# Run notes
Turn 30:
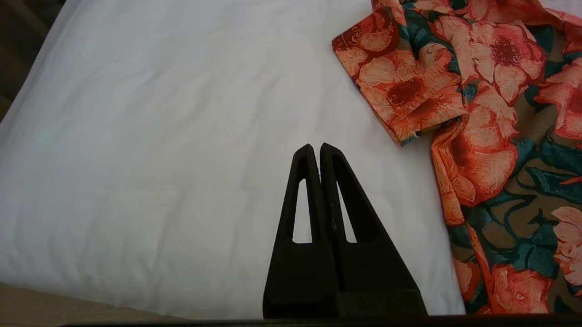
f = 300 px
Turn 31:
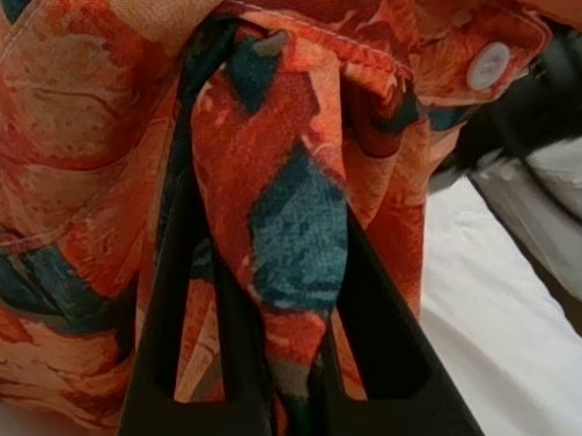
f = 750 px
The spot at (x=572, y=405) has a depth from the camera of 67 cm.
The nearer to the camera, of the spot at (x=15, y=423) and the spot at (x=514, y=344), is the spot at (x=15, y=423).
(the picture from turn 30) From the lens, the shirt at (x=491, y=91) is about 31 cm away.
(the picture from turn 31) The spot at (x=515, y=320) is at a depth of 70 cm.
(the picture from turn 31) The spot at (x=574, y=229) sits 125 cm from the camera.
